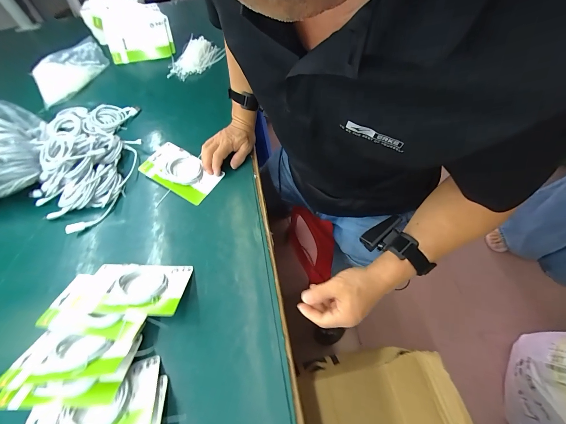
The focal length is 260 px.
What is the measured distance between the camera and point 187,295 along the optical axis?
0.475 meters

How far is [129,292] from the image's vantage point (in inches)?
18.04

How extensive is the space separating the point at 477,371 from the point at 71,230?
1.441 metres

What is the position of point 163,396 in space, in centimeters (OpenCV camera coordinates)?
(-17.8, 27.4, 39.1)

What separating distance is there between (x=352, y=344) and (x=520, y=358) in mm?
574

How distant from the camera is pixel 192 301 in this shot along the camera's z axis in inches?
18.51

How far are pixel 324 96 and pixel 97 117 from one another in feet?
2.382

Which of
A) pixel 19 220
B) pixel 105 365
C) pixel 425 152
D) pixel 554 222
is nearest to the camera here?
pixel 425 152

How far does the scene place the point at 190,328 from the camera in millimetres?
447

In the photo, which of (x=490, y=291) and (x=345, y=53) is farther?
(x=490, y=291)

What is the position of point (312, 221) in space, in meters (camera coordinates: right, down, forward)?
(0.106, 0.032, 0.947)

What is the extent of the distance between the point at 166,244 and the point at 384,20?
0.498m

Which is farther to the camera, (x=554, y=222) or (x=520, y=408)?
(x=554, y=222)

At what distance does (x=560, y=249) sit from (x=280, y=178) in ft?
4.011

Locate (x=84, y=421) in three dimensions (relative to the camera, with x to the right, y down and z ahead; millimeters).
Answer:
(-273, 288, 362)

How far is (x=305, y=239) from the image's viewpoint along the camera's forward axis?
1.225m

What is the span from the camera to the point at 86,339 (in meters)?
0.433

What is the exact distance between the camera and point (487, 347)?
3.596 ft

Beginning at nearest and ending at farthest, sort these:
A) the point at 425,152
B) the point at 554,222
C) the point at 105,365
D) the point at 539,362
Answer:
the point at 425,152
the point at 105,365
the point at 539,362
the point at 554,222

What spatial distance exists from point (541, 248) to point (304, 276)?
0.978m

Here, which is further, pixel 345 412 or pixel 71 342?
pixel 345 412

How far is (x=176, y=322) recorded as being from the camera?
17.86 inches

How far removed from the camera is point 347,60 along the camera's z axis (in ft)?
0.620
